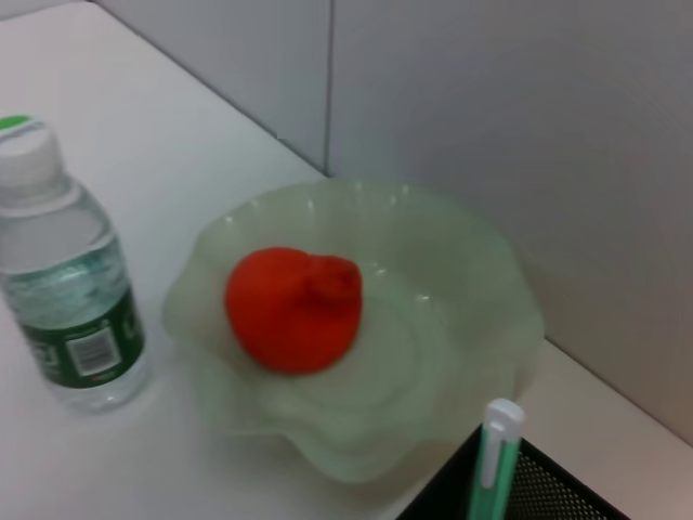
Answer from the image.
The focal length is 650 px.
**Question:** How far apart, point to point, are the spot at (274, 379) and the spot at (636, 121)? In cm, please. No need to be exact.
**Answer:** 25 centimeters.

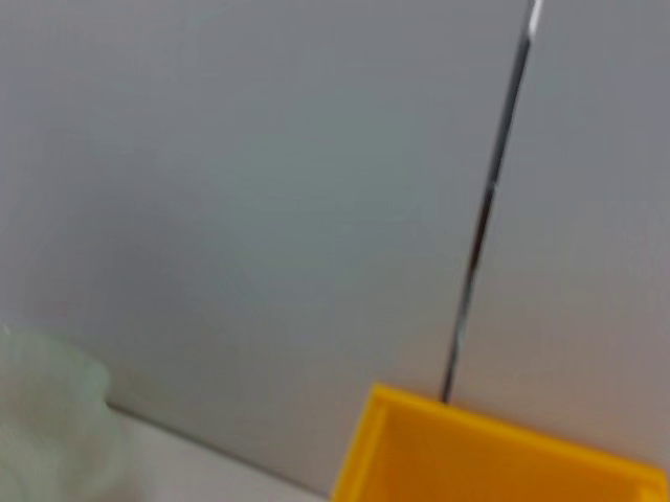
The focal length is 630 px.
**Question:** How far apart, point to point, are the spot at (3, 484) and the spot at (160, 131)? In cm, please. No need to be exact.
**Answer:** 24 centimeters.

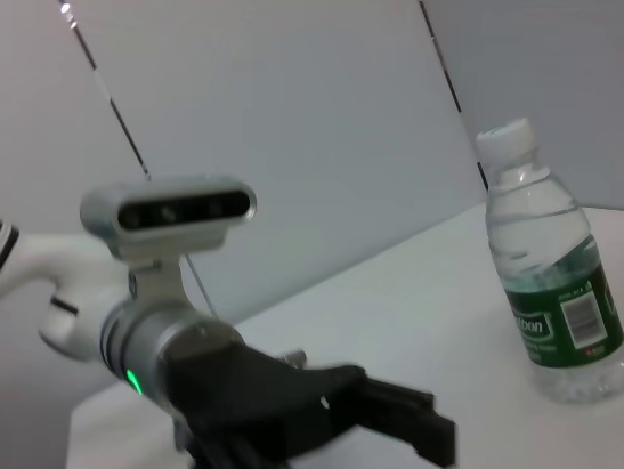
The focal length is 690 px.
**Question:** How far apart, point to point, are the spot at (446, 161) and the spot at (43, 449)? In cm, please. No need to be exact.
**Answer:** 61 centimeters.

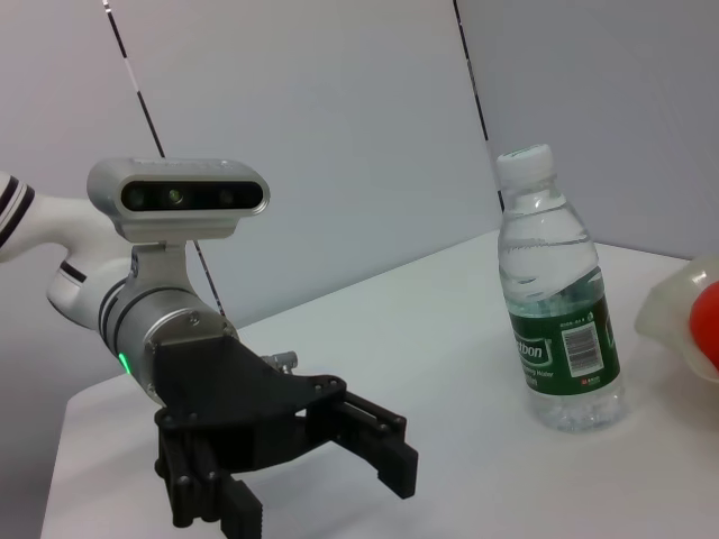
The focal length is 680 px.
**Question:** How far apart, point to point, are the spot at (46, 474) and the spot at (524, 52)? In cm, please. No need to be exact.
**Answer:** 74 centimeters.

